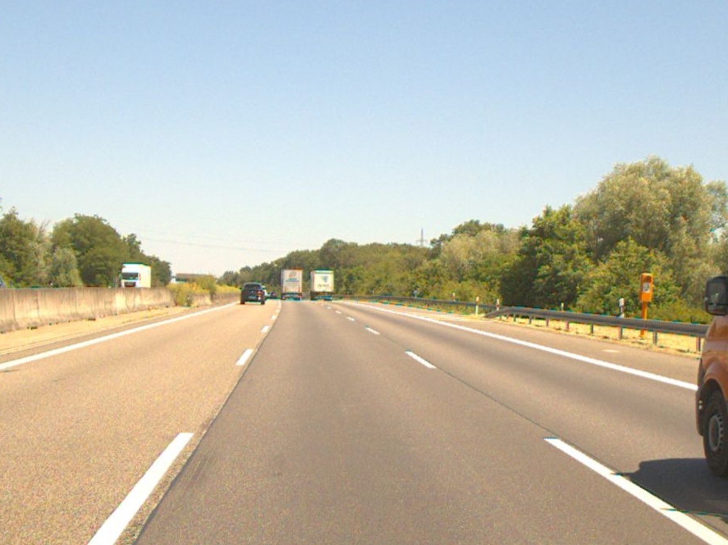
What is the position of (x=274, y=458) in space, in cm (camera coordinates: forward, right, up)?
(1118, -76, -150)

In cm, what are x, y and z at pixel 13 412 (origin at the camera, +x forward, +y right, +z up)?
(1475, -393, -150)

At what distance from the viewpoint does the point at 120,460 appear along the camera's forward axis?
1100 cm

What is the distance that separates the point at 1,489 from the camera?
9.42 m

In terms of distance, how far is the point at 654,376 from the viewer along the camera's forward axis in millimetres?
22939

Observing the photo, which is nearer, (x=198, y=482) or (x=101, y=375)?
(x=198, y=482)

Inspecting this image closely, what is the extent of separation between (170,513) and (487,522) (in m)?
2.06

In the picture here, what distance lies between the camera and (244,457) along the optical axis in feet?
37.2

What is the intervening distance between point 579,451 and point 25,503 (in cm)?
576

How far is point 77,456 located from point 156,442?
132 cm

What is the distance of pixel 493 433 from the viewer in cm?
1364

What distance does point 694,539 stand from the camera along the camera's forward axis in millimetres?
8068

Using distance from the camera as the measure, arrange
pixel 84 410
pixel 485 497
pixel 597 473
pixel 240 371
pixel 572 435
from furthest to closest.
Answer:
pixel 240 371 > pixel 84 410 > pixel 572 435 > pixel 597 473 > pixel 485 497

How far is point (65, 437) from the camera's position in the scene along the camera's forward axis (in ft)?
41.5

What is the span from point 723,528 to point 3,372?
1469cm

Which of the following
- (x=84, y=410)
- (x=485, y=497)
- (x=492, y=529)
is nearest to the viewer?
(x=492, y=529)

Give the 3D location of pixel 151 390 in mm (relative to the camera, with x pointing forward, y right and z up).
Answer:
(18215, -2929, -1551)

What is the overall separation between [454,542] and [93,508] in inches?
98.9

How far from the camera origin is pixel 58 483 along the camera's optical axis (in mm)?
9839

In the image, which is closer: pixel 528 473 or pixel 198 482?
pixel 198 482

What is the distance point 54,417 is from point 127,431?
151cm

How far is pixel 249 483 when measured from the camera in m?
9.95

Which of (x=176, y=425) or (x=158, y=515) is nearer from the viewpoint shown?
(x=158, y=515)
